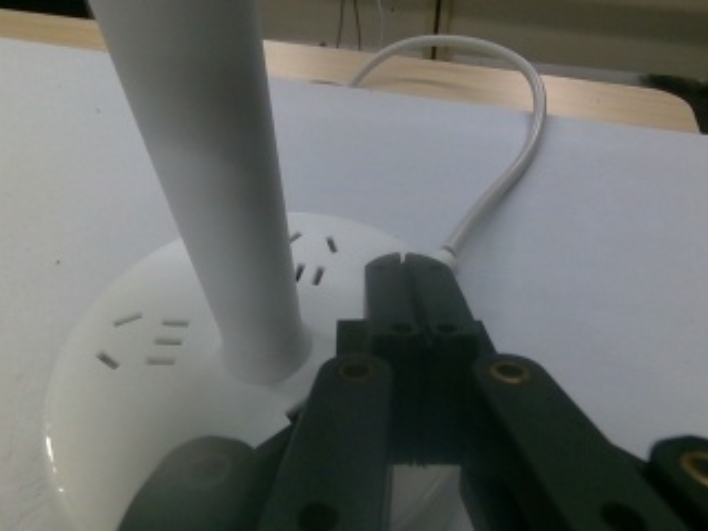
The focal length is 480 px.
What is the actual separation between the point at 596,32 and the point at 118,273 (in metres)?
1.31

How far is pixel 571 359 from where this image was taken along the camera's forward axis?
161 millimetres

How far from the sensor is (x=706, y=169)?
0.758 feet

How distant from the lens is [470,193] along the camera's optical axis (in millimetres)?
223

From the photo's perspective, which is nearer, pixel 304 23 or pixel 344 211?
pixel 344 211

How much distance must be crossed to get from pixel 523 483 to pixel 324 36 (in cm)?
141.6

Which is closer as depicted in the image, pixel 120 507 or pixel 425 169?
pixel 120 507

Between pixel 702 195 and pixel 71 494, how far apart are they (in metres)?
0.26

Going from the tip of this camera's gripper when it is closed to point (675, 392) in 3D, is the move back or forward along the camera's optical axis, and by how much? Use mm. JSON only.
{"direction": "forward", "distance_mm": 40}

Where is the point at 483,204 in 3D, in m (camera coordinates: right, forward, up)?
(0.056, 0.207, 0.026)

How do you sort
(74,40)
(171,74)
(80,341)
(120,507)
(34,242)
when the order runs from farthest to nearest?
1. (74,40)
2. (34,242)
3. (80,341)
4. (120,507)
5. (171,74)

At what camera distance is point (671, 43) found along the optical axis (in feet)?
3.71

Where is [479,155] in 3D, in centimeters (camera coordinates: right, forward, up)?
(6.3, 24.3, 5.6)

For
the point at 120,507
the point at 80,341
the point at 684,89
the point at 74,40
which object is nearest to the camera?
the point at 120,507

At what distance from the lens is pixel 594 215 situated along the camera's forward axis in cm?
21.0

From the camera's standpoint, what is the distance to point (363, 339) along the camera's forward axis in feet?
0.28

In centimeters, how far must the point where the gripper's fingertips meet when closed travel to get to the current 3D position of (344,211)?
10.8

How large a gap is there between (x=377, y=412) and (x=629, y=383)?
128 millimetres

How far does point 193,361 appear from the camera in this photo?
0.417ft

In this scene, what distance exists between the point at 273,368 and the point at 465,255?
0.10 meters

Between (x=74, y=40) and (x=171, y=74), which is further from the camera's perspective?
(x=74, y=40)

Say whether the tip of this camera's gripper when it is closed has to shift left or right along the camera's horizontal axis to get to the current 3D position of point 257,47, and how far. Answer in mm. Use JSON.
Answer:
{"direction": "left", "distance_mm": 25}

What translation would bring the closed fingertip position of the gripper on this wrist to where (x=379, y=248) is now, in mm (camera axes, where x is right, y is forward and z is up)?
(-2, 46, 12)

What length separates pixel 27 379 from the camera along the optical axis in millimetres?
158

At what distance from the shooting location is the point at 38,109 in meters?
0.29

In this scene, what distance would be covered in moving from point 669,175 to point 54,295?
0.28 meters

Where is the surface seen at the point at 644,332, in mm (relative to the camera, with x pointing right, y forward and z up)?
(103, 168, -24)
